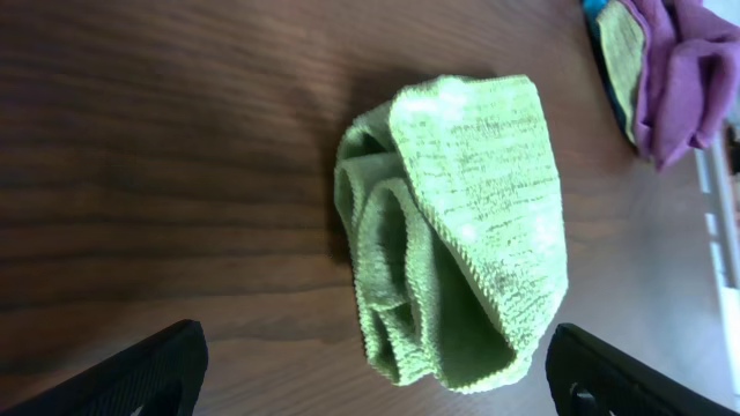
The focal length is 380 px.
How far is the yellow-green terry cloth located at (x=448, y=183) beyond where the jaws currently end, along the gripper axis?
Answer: ~7.5 centimeters.
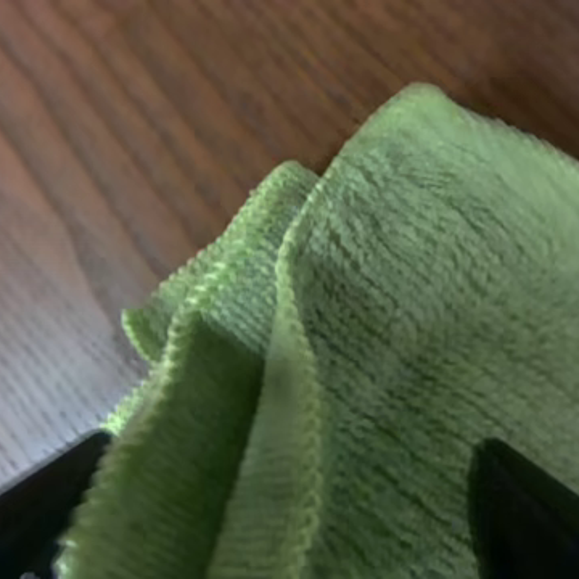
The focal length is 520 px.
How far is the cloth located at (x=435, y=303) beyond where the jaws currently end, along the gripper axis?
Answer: ~3.2 centimeters.
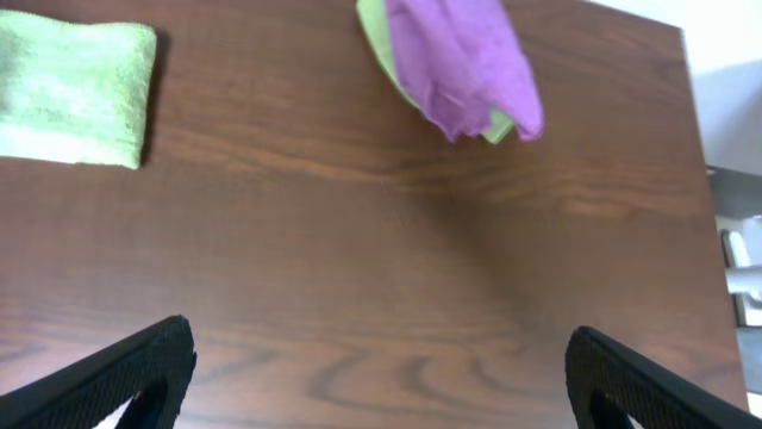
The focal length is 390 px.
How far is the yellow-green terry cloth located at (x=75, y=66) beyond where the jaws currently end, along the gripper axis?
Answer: ~29.5 centimeters.
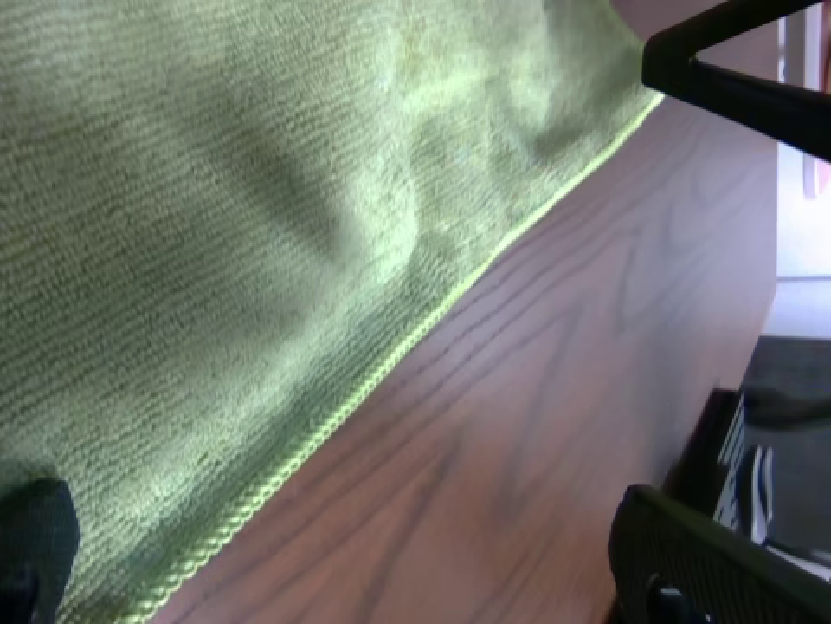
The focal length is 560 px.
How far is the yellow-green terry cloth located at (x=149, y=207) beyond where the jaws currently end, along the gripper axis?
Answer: ~3.1 centimeters.
